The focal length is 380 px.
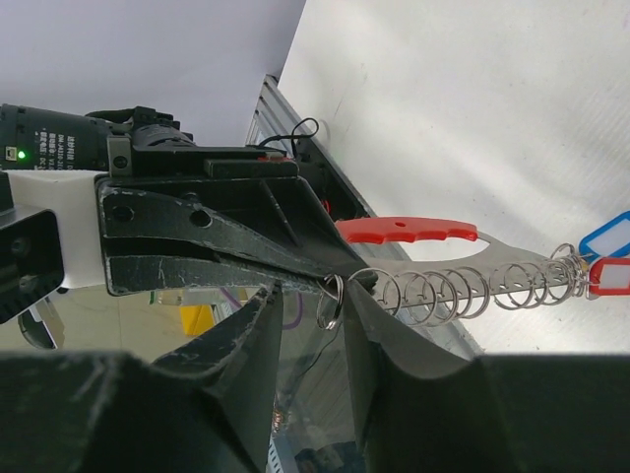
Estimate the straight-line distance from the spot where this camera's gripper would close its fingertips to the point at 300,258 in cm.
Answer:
1.8

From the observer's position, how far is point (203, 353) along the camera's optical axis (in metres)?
0.075

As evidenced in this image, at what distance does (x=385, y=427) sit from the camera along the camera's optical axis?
6.3 cm

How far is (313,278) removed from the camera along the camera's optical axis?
0.166 m

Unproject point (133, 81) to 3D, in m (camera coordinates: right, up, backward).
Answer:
(-0.315, 0.271, -0.653)

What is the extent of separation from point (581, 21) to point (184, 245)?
0.311 m

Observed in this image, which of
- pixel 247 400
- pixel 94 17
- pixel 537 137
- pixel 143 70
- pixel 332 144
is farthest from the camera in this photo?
pixel 143 70

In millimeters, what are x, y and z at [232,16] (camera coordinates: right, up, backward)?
(-142, 379, -646)

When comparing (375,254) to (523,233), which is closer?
(523,233)

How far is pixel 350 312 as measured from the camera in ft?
0.365

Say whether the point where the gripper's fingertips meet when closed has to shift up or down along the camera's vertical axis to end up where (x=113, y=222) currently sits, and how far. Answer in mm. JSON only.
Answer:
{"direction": "up", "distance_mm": 25}

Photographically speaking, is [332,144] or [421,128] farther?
[332,144]

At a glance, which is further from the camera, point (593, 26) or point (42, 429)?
point (593, 26)

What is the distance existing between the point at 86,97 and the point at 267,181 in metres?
0.609

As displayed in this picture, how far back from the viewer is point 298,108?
621 mm

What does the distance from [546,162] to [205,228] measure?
0.260 metres

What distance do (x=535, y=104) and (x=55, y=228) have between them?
0.331m

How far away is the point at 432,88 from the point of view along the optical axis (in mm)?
385

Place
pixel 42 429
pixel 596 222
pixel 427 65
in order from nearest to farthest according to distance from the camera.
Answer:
pixel 42 429 < pixel 596 222 < pixel 427 65

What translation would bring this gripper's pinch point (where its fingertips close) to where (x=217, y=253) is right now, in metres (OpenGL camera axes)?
(-0.044, 0.011, -0.026)

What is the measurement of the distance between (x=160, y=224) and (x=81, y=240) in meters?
0.040

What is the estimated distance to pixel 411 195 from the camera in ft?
1.331

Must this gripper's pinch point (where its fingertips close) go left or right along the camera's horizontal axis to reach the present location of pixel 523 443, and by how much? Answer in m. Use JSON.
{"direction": "right", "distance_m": 0.017}

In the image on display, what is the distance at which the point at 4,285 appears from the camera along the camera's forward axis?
15.4 centimetres

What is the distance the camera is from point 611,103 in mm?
255

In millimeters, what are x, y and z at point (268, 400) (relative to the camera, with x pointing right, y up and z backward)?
(-12, -41, -97)

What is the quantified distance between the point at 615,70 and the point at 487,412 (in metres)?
0.316
